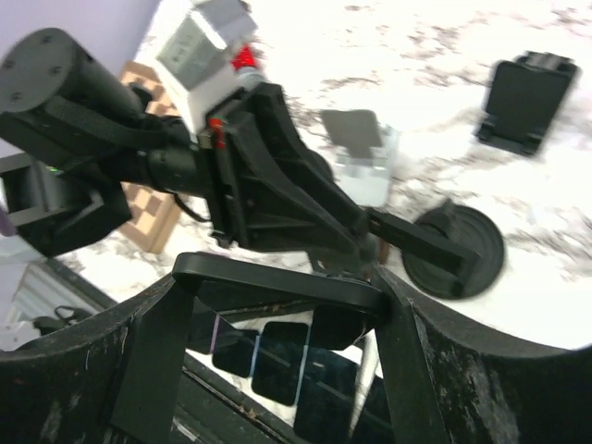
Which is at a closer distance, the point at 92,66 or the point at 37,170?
the point at 92,66

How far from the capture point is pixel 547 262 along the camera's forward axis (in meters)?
0.385

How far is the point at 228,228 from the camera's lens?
0.850 feet

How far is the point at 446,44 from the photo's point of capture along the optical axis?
48.0 cm

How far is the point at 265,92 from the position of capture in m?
0.238

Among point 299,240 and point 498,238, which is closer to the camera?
point 299,240

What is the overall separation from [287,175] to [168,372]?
0.175 metres

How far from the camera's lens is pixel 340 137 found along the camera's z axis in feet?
1.402

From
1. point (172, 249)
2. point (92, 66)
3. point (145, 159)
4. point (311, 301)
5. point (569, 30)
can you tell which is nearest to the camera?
point (311, 301)

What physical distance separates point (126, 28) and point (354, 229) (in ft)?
2.462

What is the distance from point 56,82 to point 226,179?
10.4 cm

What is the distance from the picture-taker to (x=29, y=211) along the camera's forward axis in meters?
0.255

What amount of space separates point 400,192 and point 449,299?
142 millimetres

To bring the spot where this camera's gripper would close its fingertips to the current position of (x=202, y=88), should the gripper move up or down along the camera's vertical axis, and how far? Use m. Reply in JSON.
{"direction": "up", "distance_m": 0.096}

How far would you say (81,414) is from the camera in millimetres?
70

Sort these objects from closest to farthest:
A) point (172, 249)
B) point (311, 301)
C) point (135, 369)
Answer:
point (135, 369) → point (311, 301) → point (172, 249)

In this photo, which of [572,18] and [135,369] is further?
[572,18]

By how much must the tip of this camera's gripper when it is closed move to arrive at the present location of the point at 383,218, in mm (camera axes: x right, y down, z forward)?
(62, -23, 90)

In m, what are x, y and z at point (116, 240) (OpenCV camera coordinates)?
(-0.335, 0.031, 0.663)

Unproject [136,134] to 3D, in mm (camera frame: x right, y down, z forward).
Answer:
(-105, -58, 235)

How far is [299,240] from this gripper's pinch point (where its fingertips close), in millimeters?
112

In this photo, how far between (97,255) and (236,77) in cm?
58.0

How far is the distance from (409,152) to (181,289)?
1.334 feet

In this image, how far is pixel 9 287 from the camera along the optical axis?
0.735 metres

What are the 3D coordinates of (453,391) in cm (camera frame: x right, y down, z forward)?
(2.9, 3.1, 6.7)

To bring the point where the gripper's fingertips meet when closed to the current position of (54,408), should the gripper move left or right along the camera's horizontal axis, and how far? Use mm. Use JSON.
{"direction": "left", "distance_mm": 37}

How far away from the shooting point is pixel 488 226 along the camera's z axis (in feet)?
1.339
